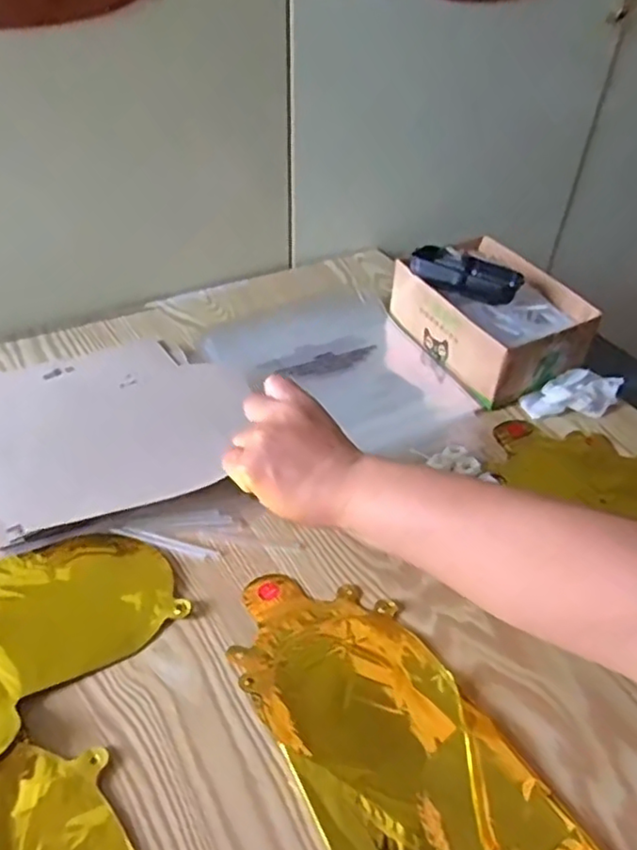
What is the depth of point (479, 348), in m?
0.620
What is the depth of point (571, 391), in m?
0.611
